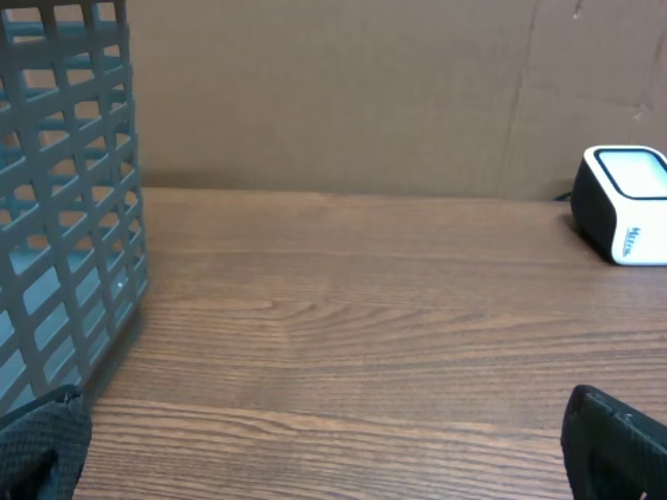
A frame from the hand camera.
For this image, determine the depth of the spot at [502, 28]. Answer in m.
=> 0.516
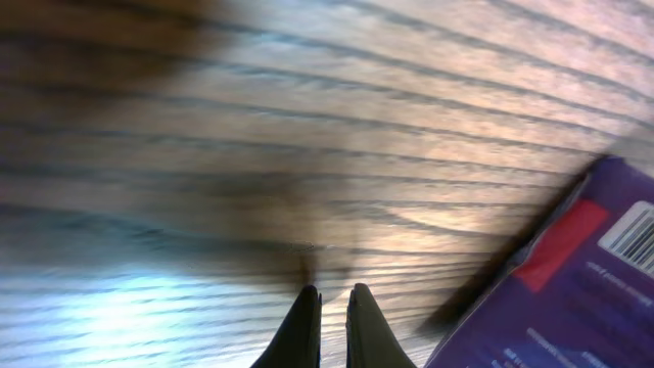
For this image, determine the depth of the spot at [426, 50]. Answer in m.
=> 0.064
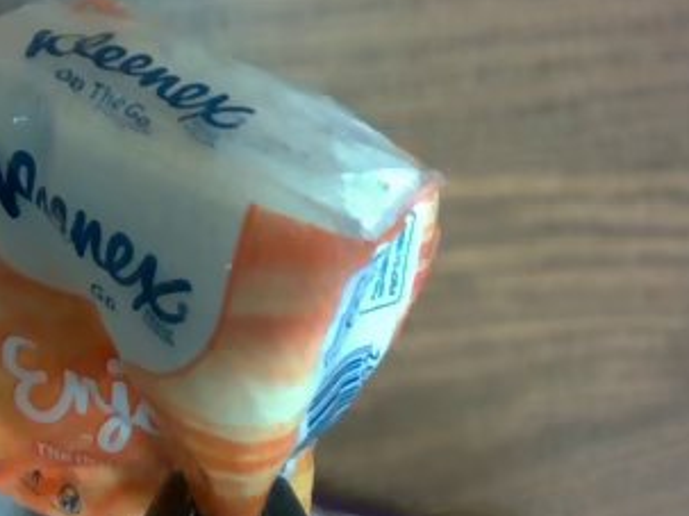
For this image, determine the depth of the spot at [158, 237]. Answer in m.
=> 0.076
